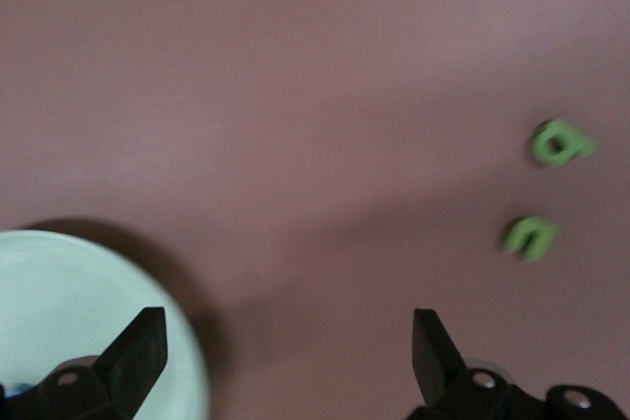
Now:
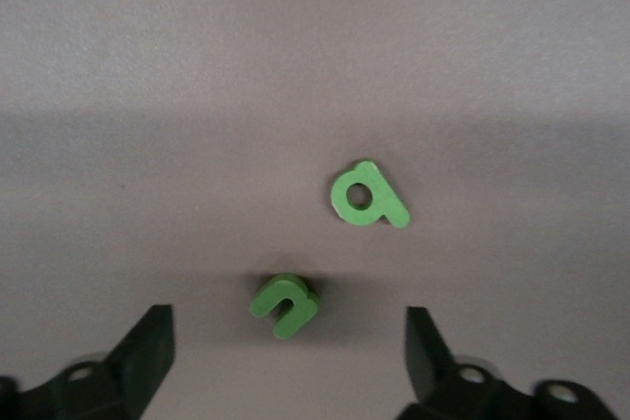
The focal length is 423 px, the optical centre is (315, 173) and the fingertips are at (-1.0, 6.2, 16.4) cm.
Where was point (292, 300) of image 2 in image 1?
[535, 231]
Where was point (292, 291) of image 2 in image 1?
[536, 222]
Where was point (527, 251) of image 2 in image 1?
out of view
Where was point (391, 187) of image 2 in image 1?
[575, 130]
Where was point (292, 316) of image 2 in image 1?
[539, 241]
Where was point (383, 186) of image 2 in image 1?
[570, 131]
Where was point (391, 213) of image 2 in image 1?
[580, 148]
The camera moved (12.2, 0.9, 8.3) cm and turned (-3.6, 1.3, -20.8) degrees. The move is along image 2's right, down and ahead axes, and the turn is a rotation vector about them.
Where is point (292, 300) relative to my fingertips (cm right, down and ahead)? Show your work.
Match in image 1: (535, 231)
Lens distortion: small
Without the rotation = (535, 231) rotated by (3.6, -1.3, 20.8) degrees = (491, 275)
Shift in x = 491 − 292 = 199 px
Pixels from centre = 491 − 315 = 176 px
Depth = (focal length × move right − pixels from centre × move ahead) ÷ shift = (423 × 12.2 − 176 × 8.3) ÷ 199 = (5160.6 − 1460.8) ÷ 199 = 3699.8 ÷ 199 = 18.6 cm
Right of the camera = (x − centre x) × depth ÷ focal length = (292 − 315) × 18.6 ÷ 423 = -1.0 cm
Down from the camera = (y − centre y) × depth ÷ focal length = (300 − 173) × 18.6 ÷ 423 = 5.6 cm
From the fingertips = (right, down, depth) − fingertips = (-1.0, 5.6, 18.6) − (-1.0, 6.2, 16.4) = (0.0, -0.6, 2.2) cm
Would the fingertips close on that exact spot? no
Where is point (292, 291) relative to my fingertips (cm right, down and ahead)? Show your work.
Match in image 1: (536, 222)
Lens distortion: small
Without the rotation = (536, 222) rotated by (3.6, -1.3, 20.8) degrees = (496, 267)
Shift in x = 496 − 292 = 204 px
Pixels from centre = 496 − 315 = 181 px
Depth = (focal length × move right − pixels from centre × move ahead) ÷ shift = (423 × 12.2 − 181 × 8.3) ÷ 204 = (5160.6 − 1502.3) ÷ 204 = 3658.3 ÷ 204 = 17.9 cm
Right of the camera = (x − centre x) × depth ÷ focal length = (292 − 315) × 17.9 ÷ 423 = -1.0 cm
Down from the camera = (y − centre y) × depth ÷ focal length = (291 − 173) × 17.9 ÷ 423 = 5.0 cm
From the fingertips = (right, down, depth) − fingertips = (-1.0, 5.0, 17.9) − (-1.0, 6.2, 16.4) = (0.0, -1.2, 1.5) cm
Would the fingertips close on that exact spot? no
